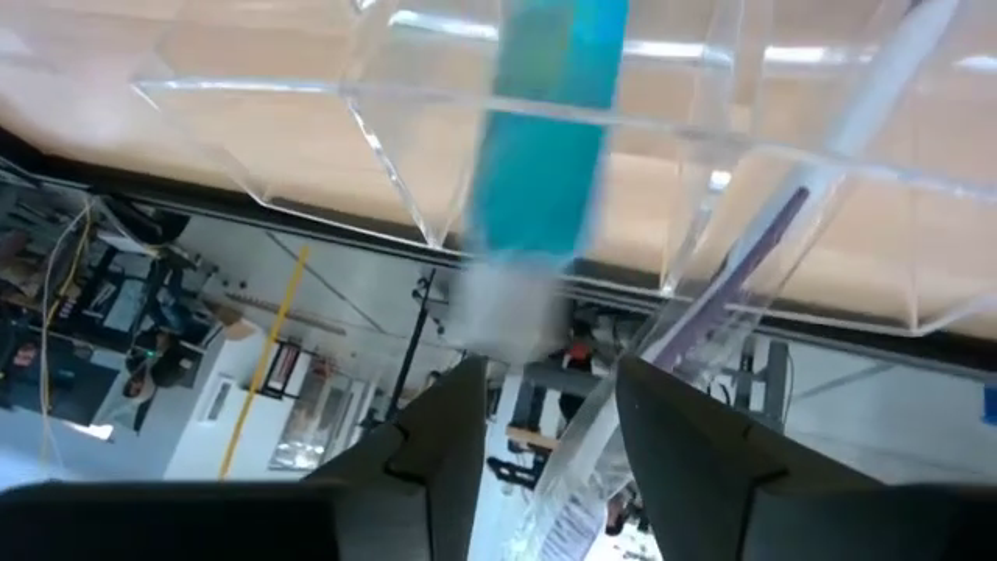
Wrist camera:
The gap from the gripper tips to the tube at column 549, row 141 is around 5.6 centimetres.
